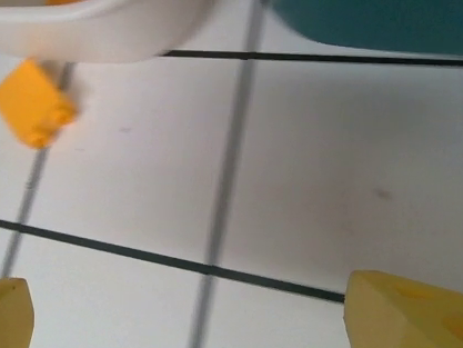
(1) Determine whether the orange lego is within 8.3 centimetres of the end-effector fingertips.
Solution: no
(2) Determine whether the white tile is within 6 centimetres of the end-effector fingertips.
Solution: no
